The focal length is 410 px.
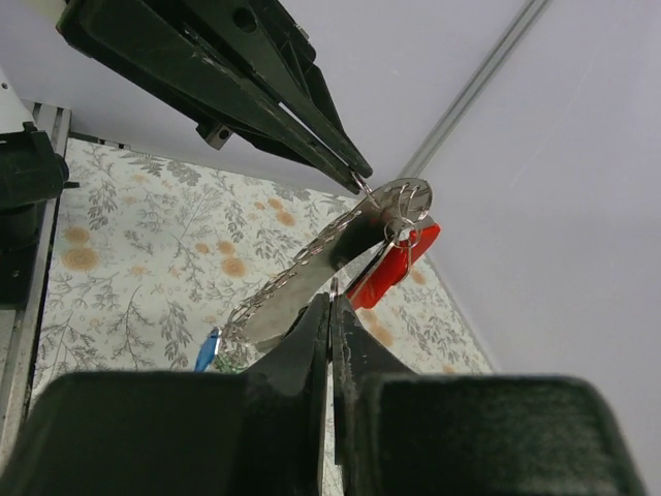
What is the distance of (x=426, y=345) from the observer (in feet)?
2.337

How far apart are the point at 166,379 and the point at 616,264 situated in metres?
0.749

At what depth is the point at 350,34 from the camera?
28.48 inches

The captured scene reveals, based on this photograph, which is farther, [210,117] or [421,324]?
[421,324]

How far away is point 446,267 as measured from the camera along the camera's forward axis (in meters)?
0.910

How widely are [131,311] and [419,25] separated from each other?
689 mm

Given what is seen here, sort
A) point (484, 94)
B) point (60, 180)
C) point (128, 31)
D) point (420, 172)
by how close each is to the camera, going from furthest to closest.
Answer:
point (420, 172) → point (484, 94) → point (60, 180) → point (128, 31)

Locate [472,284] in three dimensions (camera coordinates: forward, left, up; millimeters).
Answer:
(849, -291, -67)

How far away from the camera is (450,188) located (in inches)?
36.36

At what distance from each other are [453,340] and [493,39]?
1.996 ft

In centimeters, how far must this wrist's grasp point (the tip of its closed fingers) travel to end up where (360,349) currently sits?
5.7

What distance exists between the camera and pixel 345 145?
0.176 meters

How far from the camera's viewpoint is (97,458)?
3.0 cm

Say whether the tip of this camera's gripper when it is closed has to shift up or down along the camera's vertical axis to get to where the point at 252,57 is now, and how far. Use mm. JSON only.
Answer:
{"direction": "up", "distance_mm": 97}

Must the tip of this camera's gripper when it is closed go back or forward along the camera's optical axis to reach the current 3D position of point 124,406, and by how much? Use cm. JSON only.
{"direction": "back", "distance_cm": 11.6}

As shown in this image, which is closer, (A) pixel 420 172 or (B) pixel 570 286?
(B) pixel 570 286

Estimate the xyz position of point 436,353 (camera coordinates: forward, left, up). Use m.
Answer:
(0.710, -0.180, -0.178)

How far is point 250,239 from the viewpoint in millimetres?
679

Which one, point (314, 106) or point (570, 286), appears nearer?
point (314, 106)

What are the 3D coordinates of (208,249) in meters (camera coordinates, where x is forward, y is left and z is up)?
(0.616, 0.192, 0.005)

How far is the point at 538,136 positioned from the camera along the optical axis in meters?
0.757

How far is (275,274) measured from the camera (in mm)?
651

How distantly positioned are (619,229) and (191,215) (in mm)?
678

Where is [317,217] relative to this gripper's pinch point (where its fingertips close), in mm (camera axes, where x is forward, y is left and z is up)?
(672, 33, 90)

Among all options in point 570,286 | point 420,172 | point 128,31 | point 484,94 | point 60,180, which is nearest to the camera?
point 128,31

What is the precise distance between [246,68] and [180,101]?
4.8cm

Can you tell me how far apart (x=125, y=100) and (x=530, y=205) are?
2.474ft
